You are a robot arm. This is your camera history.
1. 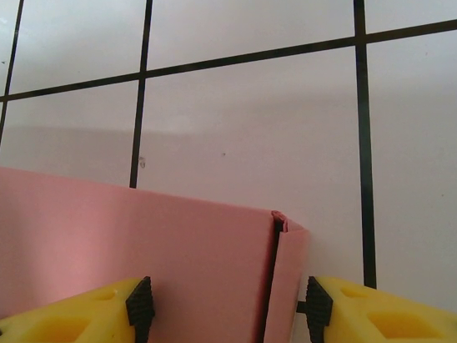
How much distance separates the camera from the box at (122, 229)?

About 103 millimetres

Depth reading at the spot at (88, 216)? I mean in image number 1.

About 109 millimetres

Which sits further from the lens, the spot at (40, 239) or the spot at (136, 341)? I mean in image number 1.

The spot at (40, 239)

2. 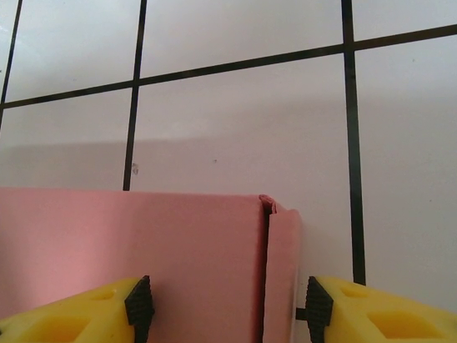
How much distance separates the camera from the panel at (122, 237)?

About 101 millimetres

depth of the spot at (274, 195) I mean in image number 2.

About 128 millimetres

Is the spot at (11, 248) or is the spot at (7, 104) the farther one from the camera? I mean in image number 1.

The spot at (7, 104)

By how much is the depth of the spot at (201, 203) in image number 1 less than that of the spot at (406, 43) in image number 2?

27 millimetres

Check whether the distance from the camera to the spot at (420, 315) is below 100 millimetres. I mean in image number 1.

Yes

